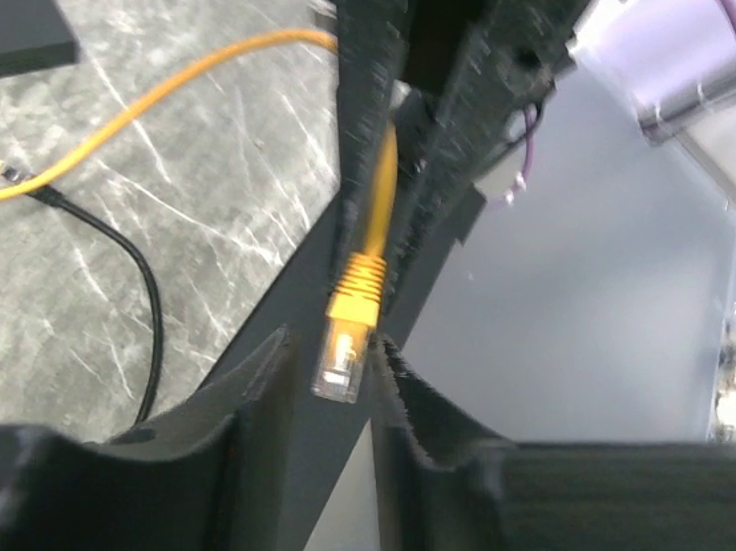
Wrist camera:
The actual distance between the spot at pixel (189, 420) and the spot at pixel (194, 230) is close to 31.4 centimetres.
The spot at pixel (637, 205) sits 65.4 centimetres from the camera.
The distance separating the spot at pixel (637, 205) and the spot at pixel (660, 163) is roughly 10.4 centimetres.
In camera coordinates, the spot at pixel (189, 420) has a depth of 8.2 centimetres.
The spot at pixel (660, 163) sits 71.0 centimetres from the camera.
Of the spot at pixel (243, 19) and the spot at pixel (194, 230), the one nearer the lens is the spot at pixel (194, 230).
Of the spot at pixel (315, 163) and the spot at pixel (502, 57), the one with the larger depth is the spot at pixel (315, 163).
